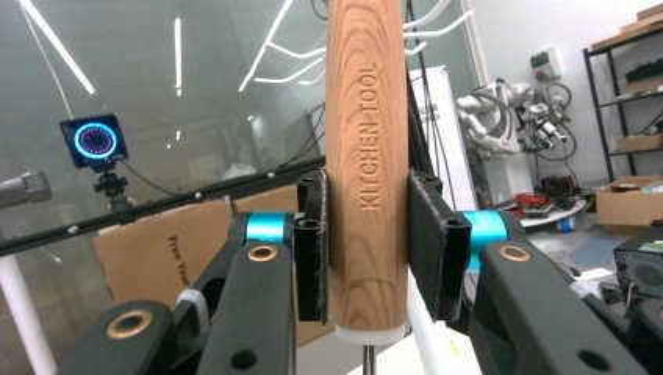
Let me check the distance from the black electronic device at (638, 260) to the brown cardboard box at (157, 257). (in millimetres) 2114 mm
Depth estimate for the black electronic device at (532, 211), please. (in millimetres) 2657 mm
